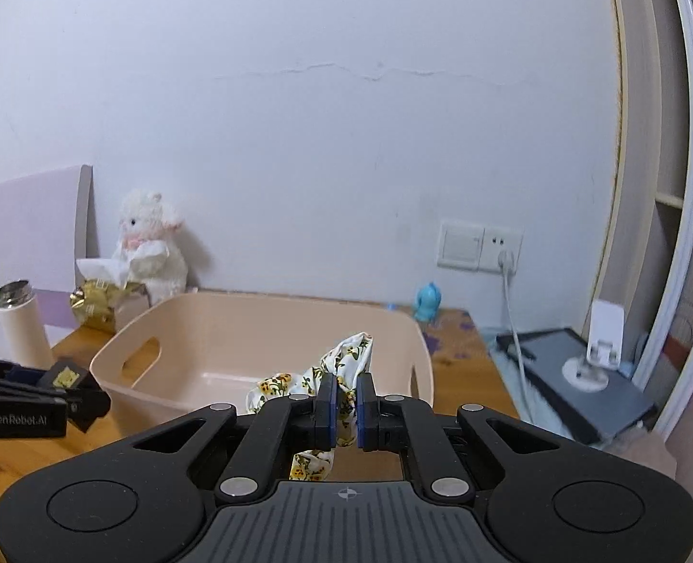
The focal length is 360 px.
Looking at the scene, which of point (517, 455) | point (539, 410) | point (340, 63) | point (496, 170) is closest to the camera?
point (517, 455)

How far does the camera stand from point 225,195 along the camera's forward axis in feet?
2.19

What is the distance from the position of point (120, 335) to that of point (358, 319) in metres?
0.26

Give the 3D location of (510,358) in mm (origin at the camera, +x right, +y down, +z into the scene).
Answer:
(315, 146, 627)

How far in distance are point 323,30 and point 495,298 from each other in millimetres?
639

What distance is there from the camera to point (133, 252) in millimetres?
581

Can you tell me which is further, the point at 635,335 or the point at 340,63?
the point at 635,335

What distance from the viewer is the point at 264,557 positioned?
0.04 m

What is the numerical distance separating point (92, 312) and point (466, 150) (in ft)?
2.42

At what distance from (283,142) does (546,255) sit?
0.58 metres

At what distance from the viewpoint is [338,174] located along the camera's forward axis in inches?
25.38

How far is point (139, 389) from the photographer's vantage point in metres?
0.32

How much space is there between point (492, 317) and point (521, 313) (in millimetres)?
70

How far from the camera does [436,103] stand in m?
0.59

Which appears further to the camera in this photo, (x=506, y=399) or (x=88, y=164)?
(x=88, y=164)

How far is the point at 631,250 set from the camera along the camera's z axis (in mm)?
624

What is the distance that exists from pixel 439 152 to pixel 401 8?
0.30 metres

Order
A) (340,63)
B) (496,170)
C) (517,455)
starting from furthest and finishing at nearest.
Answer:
(496,170), (340,63), (517,455)

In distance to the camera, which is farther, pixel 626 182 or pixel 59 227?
pixel 59 227

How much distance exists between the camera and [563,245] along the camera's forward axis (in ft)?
2.17

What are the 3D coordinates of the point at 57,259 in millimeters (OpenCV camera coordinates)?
(-675, -60, 634)

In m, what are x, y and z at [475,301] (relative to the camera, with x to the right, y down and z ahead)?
(0.271, 0.041, 0.717)

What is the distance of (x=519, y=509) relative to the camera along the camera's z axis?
46 mm
